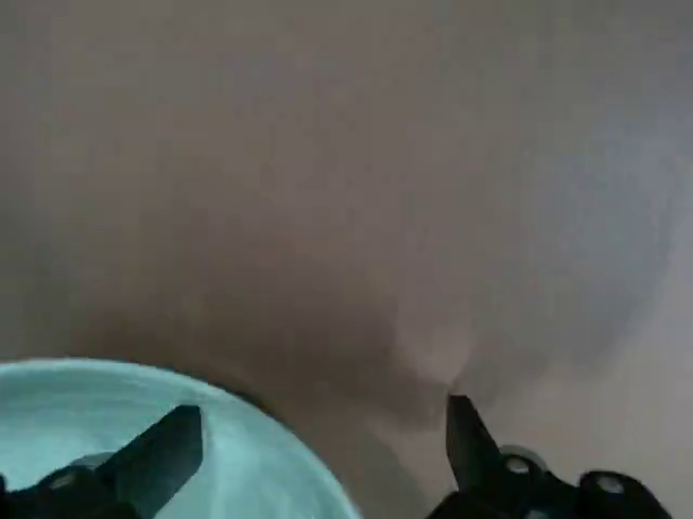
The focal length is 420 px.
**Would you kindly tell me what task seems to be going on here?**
The gripper seems to be open and positioned to pick up or put down a rounded dish, though a single photo can't confirm which.

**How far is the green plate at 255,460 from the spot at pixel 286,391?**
About 2.8 centimeters.

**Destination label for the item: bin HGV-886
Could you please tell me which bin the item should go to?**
Bin HGV-886

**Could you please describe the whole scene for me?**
A pale turquoise, rounded dish-like object is partly visible in the lower left, resting on a plain brownish-grey surface. Two dark gripper fingers reach in from the bottom edge, and soft shadows fall across the surface.

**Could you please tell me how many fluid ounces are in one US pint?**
There are 16 US fluid ounces in one US pint.

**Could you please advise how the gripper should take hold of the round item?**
Gently, by its rim.

